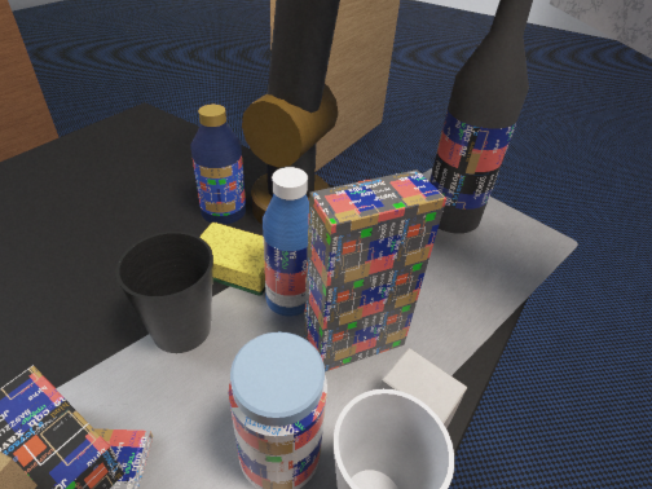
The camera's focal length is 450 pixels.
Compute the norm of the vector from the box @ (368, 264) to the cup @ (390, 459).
About 5.8 inches
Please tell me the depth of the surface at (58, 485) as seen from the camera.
About 11.3 inches
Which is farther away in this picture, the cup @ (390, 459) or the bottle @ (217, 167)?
The bottle
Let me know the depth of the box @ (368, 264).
About 13.4 inches
